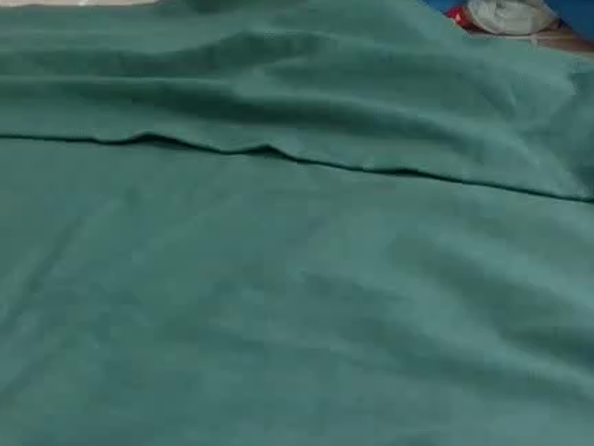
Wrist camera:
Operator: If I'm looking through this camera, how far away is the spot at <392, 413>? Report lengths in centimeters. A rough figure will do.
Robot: 36 cm
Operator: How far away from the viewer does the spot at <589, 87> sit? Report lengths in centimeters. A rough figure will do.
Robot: 51 cm
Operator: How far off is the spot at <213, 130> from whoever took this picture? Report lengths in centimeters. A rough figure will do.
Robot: 51 cm
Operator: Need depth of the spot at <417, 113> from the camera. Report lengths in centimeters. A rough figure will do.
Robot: 50 cm
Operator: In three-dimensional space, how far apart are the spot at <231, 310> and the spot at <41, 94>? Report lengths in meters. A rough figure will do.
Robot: 0.18 m
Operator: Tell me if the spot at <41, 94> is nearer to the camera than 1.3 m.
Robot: yep
